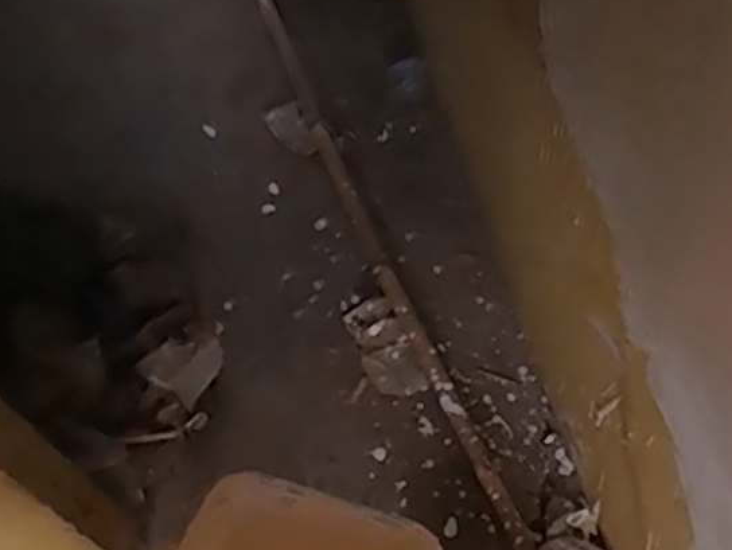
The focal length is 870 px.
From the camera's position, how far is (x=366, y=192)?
5.665ft

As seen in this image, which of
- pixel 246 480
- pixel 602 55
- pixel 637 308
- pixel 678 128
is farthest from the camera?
pixel 637 308

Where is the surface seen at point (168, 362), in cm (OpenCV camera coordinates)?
(-32.8, 14.7, 145.0)

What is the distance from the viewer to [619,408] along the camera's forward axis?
1048mm

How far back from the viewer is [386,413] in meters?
1.467

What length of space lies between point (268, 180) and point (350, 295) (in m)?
0.295

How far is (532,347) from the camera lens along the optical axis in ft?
4.992

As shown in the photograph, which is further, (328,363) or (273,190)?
(273,190)

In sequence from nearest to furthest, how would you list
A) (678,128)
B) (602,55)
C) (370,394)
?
(678,128) < (602,55) < (370,394)

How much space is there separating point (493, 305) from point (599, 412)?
443mm

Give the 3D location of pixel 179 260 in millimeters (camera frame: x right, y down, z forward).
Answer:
(-349, -26, 1645)

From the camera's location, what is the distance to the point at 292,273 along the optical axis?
5.362 feet

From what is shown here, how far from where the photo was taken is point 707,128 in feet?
2.158

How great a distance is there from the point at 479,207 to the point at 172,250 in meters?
0.593

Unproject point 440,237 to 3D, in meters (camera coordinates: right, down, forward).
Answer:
(0.145, -0.071, 1.688)

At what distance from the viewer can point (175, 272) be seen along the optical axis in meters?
1.619

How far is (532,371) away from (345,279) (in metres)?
0.388

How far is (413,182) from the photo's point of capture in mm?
1752

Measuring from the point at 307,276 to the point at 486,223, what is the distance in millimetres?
360

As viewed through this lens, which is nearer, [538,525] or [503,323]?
[538,525]

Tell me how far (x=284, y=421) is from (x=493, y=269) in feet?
1.600

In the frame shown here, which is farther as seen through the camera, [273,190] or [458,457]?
[273,190]

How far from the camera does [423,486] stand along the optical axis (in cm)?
140.1
